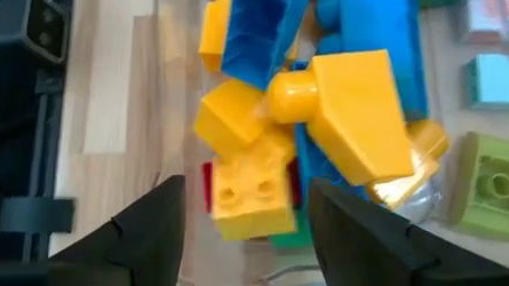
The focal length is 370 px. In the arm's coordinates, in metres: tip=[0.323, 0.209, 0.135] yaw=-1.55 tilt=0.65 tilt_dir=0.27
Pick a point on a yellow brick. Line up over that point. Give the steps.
Yellow brick: pixel (252, 189)
Spot straight below the gripper: (265, 208)
Offset right in the image ≈ -0.007 m
Offset up in the image ≈ 0.011 m
Image right, in the arm's axes = (cos(yaw), sin(yaw)) = (cos(-1.55), sin(-1.55)) = (0.021, -1.000)
Image up, in the arm's axes = (-sin(yaw), cos(yaw)) = (1.000, 0.021)
Move = offset right × image right + offset up × image up = -0.007 × (0.021, -1.000) + 0.011 × (1.000, 0.021) = (0.011, 0.007) m
Goal = tip + move = (0.323, 0.209) + (0.011, 0.007) = (0.334, 0.216) m
Distance to move = √(0.011² + 0.007²) = 0.013 m
Lined up to begin with (within 0.02 m)? 0.013 < 0.02, so yes
